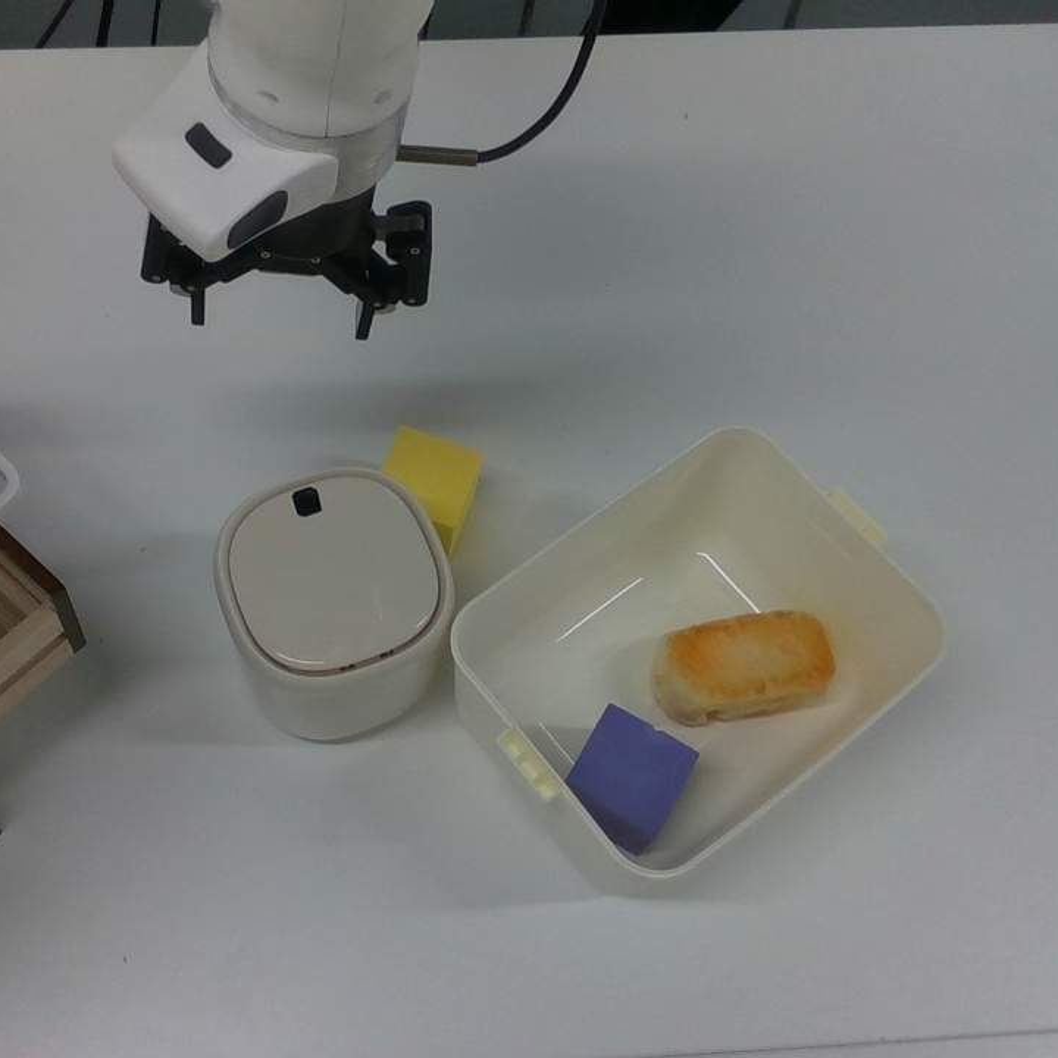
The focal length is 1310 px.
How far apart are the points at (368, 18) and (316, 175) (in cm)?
8.5
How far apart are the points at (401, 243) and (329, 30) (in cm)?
20.0
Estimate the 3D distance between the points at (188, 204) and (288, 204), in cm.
4.4
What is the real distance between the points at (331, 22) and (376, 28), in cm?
1.8
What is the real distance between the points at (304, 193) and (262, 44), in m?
0.075
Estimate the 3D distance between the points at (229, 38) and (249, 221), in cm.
7.1
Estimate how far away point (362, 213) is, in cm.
61.2
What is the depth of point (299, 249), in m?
0.614
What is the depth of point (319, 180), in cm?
54.5
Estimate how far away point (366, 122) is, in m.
0.529
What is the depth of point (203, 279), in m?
0.687
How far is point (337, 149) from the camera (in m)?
0.535
